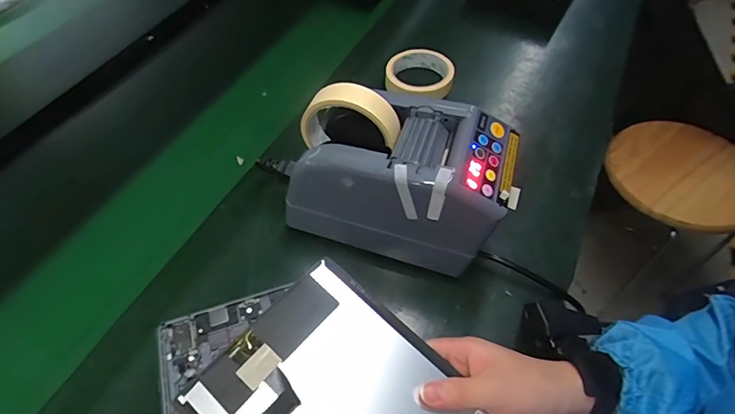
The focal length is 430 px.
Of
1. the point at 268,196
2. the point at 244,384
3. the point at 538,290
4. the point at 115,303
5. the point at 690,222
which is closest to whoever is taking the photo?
the point at 244,384

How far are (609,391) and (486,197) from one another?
0.182m

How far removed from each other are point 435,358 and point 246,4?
739 mm

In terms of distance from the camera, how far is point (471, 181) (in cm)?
35.2

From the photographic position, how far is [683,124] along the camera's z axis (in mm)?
935

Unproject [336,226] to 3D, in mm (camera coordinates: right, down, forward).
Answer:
(-32, 20, 438)

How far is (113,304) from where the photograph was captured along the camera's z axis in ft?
1.916

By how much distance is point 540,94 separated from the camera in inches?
24.43

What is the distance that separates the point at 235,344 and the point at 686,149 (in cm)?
100.9

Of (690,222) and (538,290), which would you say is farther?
(690,222)

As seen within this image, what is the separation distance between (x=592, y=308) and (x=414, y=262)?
979mm

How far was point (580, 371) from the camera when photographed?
350 millimetres

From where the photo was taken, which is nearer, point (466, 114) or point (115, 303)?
point (466, 114)

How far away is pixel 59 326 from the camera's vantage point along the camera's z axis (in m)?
0.539

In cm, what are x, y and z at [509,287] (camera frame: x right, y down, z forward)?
(14.8, 8.3, 44.6)

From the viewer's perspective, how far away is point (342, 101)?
0.364m

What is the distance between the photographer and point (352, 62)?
0.649m

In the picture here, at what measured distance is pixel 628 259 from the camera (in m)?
1.189

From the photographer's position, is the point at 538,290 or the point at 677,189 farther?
the point at 677,189

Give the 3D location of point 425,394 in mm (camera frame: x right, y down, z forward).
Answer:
(44, 142, 324)

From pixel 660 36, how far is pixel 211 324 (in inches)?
33.17

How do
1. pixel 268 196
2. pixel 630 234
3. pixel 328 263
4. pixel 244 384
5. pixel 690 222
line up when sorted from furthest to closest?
pixel 630 234 > pixel 690 222 > pixel 268 196 > pixel 328 263 > pixel 244 384

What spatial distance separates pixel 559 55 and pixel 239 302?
61.0cm
